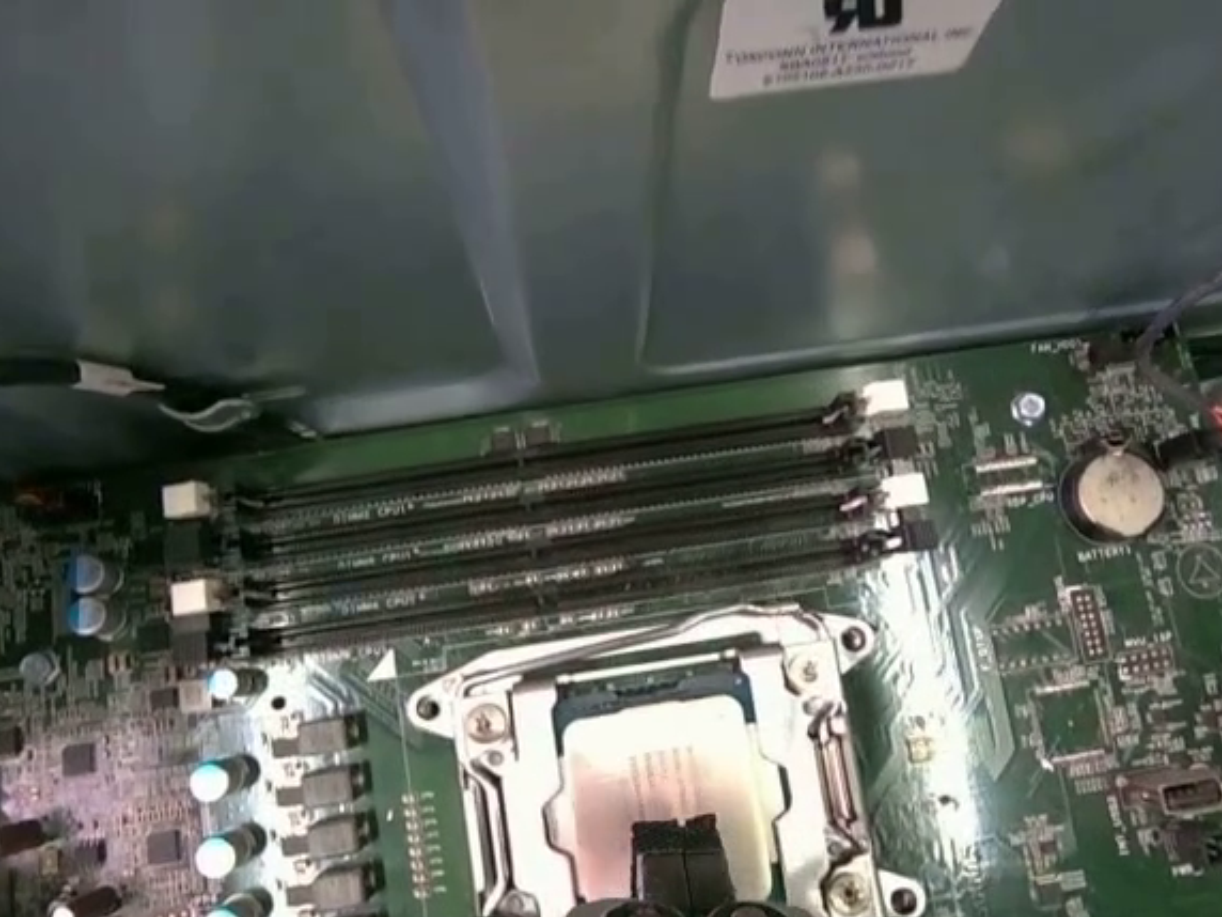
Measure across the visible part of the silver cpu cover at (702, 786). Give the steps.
True span ≈ 8.2 cm
Endpoints: (468, 829), (852, 760)
Span in the image = √((852 - 468)² + (829 - 760)²) = 390 px
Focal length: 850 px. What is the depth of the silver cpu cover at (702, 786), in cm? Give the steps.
Distance = focal length · true span / span in the image = 850 · 8.2 / 390 = 17.9 cm
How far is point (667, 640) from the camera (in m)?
0.184
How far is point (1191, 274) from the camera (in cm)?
18.1
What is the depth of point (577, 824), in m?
0.174
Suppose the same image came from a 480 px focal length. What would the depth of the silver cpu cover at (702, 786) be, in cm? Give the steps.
Distance = focal length · true span / span in the image = 480 · 8.2 / 390 = 10.1 cm
